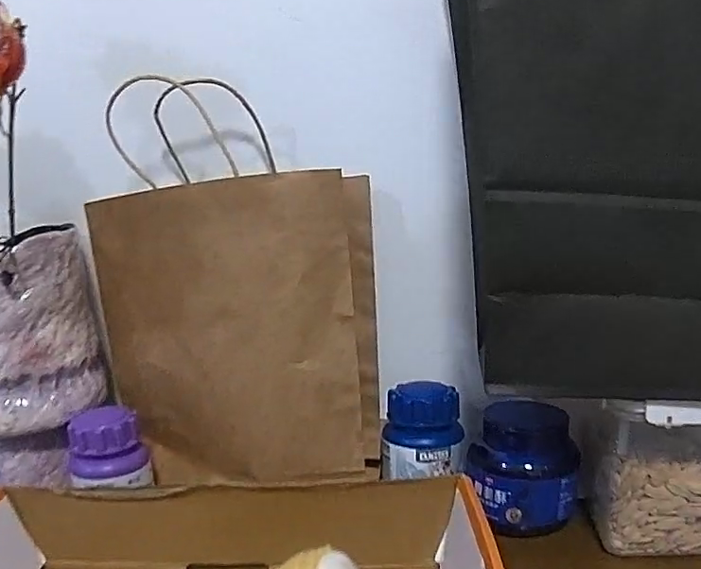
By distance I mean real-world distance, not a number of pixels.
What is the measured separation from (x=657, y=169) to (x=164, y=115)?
1.202 feet

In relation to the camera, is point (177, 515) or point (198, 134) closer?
point (177, 515)

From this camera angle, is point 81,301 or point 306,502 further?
point 81,301

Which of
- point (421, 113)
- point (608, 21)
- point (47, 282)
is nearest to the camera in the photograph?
point (608, 21)

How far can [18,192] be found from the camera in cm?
56.8

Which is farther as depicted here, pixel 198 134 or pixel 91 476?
pixel 198 134

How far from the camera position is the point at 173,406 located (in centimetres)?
51.2

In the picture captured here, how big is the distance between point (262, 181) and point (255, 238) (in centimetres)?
3.9

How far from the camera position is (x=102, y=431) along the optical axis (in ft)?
1.527

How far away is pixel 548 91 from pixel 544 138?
0.098 feet

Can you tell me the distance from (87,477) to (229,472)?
10.6 centimetres

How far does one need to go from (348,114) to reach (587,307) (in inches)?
9.09

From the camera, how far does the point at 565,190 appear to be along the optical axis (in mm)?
410

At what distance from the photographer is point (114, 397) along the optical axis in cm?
54.8

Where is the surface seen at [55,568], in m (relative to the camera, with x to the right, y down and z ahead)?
(-0.214, 0.198, 0.444)

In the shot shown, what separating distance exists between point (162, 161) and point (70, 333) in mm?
157

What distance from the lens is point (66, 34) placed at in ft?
1.769

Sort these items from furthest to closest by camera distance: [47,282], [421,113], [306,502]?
[421,113] → [47,282] → [306,502]

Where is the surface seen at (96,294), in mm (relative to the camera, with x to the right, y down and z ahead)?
(-205, 3, 548)

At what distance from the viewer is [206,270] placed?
19.17 inches

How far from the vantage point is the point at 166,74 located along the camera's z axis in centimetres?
53.8

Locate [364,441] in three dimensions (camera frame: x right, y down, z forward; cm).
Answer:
(1.1, 11.7, 51.4)

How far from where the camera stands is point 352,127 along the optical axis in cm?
52.9
